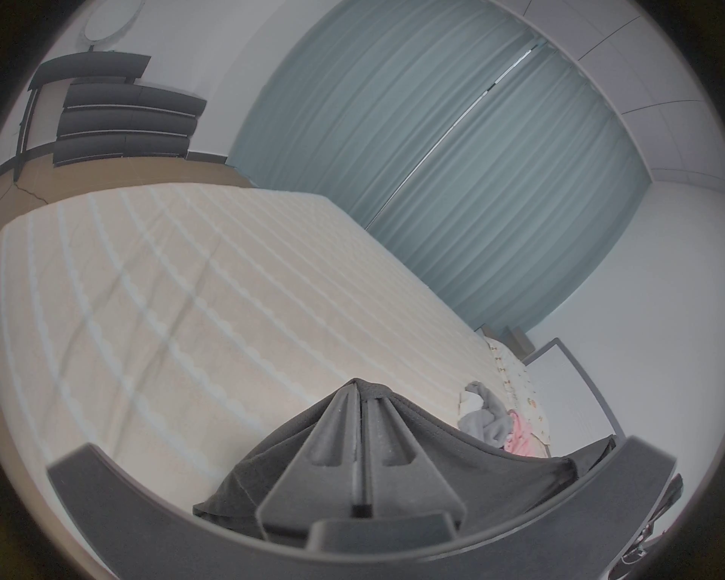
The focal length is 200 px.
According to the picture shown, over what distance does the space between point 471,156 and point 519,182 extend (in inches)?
15.98

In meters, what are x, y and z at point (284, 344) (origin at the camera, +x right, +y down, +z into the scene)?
(-0.127, 0.090, 0.303)

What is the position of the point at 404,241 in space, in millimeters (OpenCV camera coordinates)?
(327, -374, 1472)

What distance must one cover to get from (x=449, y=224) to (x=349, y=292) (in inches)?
45.14

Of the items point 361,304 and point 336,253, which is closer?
point 361,304

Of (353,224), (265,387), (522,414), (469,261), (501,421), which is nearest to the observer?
(265,387)

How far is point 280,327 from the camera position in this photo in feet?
1.05

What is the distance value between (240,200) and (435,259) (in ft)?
4.39

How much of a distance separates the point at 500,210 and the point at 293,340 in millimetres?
1570

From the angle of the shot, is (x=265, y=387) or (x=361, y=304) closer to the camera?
(x=265, y=387)

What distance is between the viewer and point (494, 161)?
1.07 metres

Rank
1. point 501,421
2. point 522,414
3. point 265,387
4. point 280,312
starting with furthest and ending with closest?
point 522,414 → point 501,421 → point 280,312 → point 265,387

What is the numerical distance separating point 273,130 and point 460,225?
177.5 centimetres

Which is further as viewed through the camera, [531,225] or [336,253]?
[531,225]

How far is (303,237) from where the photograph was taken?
24.08 inches

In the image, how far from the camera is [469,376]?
679mm

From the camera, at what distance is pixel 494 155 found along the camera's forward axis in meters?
1.05

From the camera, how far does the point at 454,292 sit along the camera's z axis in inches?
59.40

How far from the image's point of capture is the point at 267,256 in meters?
0.43

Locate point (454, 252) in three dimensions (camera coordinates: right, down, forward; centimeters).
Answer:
(70.4, -28.3, 139.9)

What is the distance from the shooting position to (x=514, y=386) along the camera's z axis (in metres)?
0.83

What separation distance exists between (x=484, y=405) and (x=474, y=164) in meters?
1.45

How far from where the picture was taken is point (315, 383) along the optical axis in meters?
0.29
